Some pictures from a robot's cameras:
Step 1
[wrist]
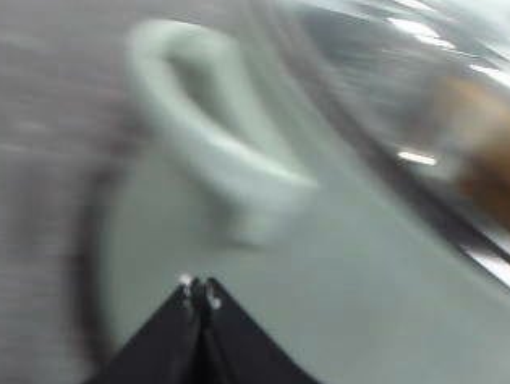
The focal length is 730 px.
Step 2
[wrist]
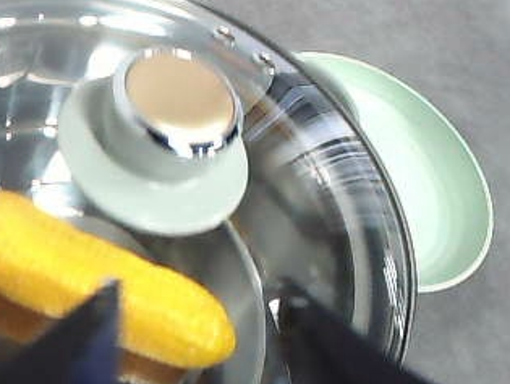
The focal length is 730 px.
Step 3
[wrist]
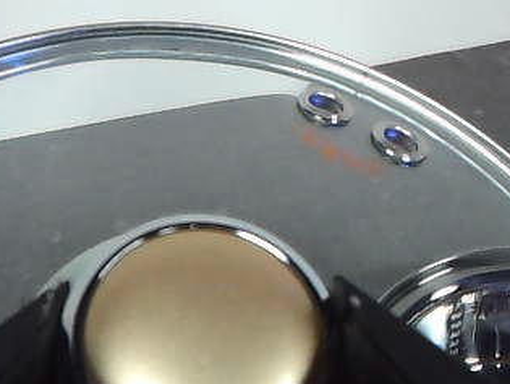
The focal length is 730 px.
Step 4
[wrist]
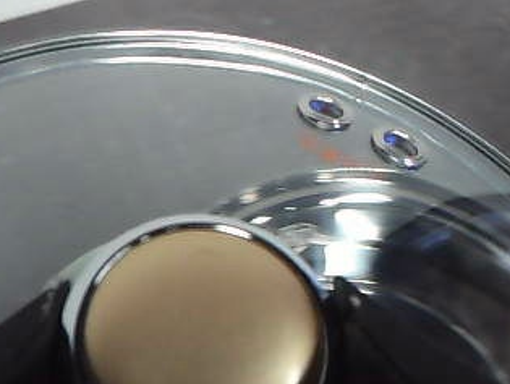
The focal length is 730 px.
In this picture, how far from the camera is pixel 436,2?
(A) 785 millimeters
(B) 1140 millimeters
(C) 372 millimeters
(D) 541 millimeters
A
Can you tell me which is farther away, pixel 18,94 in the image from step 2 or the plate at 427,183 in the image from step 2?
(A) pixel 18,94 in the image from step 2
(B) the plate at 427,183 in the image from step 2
B
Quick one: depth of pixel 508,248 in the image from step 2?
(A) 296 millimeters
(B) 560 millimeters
B
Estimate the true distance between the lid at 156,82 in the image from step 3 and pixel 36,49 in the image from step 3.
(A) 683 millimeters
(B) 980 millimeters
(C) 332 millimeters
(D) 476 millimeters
A
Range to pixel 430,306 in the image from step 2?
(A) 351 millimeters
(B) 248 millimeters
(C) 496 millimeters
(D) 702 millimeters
C
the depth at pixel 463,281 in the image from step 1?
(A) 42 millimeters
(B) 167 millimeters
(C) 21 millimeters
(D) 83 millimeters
B
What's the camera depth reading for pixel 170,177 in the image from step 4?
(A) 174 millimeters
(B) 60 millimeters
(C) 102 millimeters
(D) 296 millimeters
A
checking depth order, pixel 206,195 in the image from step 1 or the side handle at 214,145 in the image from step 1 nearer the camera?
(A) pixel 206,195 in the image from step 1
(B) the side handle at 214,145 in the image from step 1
B
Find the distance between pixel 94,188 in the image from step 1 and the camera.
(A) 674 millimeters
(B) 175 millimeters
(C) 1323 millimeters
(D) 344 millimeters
D
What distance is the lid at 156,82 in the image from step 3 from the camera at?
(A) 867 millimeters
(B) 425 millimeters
A
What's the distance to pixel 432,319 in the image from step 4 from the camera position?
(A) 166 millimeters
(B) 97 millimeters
A
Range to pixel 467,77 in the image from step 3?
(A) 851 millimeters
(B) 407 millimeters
A
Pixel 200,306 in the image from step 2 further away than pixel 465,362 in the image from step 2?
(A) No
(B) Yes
A
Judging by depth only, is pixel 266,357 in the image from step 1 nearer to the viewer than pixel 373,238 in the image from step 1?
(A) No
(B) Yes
B
